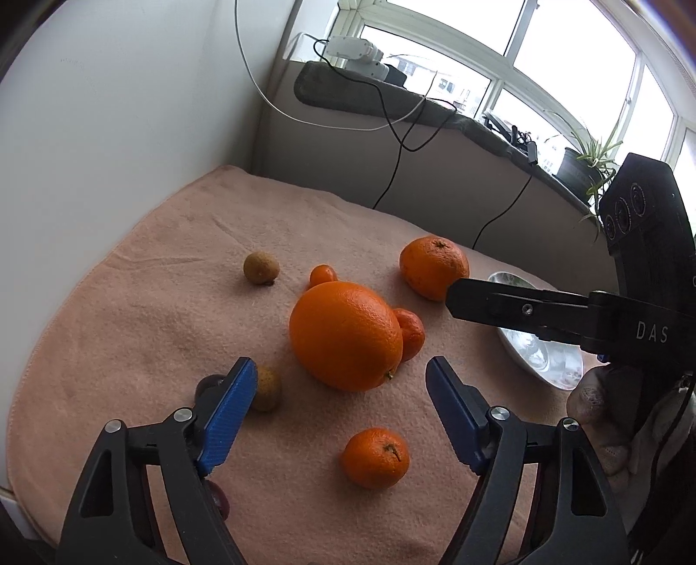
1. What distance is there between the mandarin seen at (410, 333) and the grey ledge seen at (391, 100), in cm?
41.1 cm
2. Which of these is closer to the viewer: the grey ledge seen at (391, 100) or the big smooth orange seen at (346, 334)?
The big smooth orange
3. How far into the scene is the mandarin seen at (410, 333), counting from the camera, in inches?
7.4 in
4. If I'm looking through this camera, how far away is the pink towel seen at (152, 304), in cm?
16.3 cm
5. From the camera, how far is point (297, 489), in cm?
11.4 cm
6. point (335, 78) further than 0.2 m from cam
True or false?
True
